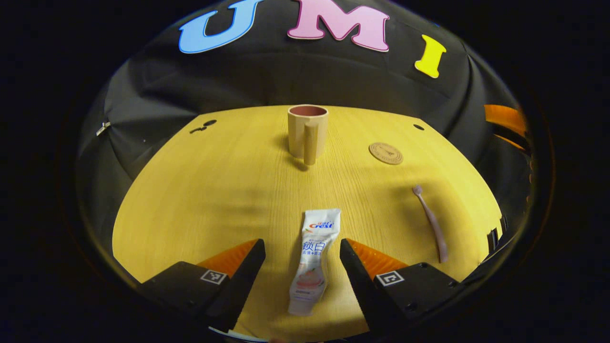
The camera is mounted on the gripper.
depth to the wooden desktop @ (214, 190) - 9.4 inches
distance camera to pixel (316, 89) - 18.7 inches
foreground pick, pixel (421, 108) vs pixel (230, 156) - pixel (230, 156)
greater camera distance (pixel (329, 229), pixel (234, 198)) - pixel (234, 198)
direct distance the wooden desktop @ (214, 190)–pixel (421, 108) - 33.0 inches
viewer distance to pixel (377, 122) - 18.7 inches
pixel (223, 104) range from camera - 19.6 inches
